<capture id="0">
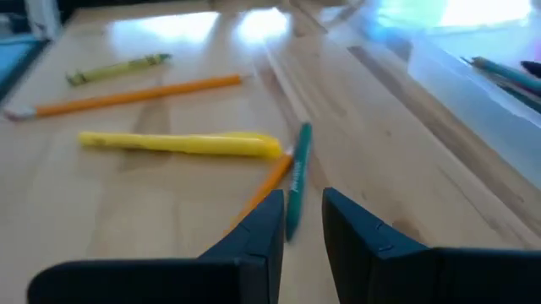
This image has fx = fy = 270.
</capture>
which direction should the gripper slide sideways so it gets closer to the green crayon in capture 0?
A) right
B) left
B
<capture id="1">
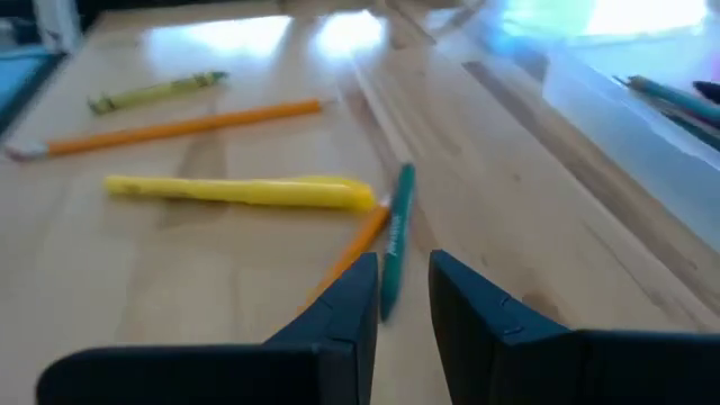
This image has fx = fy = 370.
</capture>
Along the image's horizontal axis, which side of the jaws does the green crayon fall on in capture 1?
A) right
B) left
B
